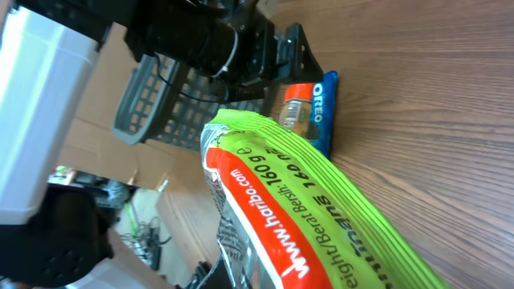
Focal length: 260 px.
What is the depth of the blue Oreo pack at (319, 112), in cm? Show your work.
Actual size ≈ 4.4 cm
Edges: (310, 112), (334, 114)
Apparent size = √((334 - 310)² + (114 - 112)²) = 24 px
Depth = focal length × actual size / apparent size = 260 × 4.4 / 24 = 47.7 cm
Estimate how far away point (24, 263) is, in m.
0.242
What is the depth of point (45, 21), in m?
0.183
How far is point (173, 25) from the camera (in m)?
0.228
